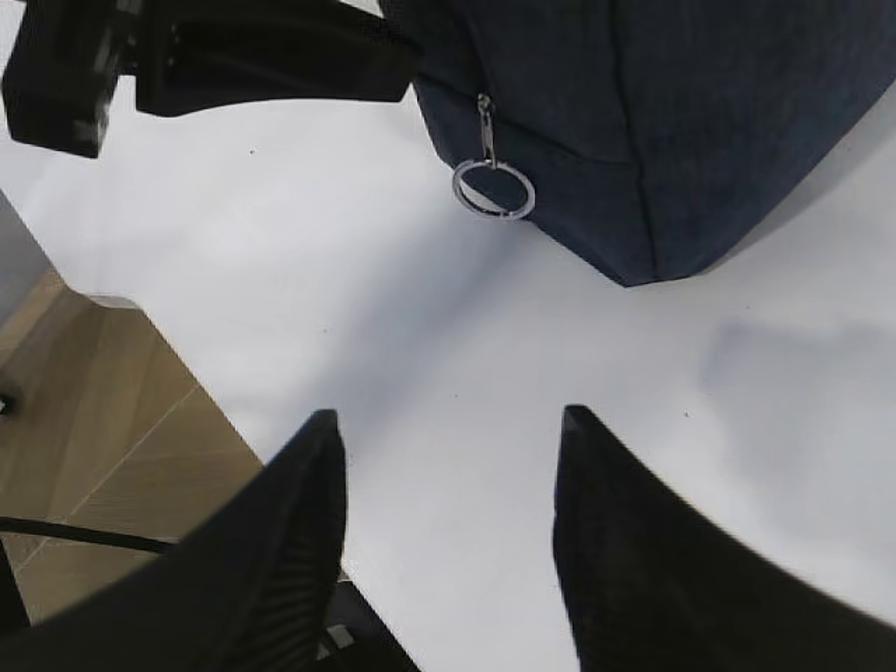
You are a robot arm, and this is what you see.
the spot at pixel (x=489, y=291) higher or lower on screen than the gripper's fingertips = Higher.
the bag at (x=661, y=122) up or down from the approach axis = Up.
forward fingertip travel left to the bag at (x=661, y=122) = 8 centimetres.
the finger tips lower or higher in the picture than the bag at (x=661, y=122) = Lower.
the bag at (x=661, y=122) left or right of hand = Right.
